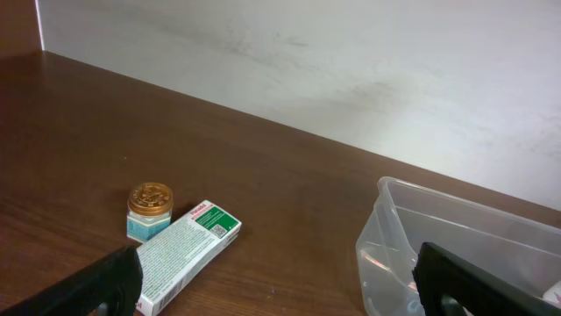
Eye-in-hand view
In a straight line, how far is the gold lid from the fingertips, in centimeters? 20.9 cm.
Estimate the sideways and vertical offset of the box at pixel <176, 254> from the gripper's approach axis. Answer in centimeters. Left 9.1 cm, down 11.2 cm.
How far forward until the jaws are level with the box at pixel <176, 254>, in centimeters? 11.5 cm.
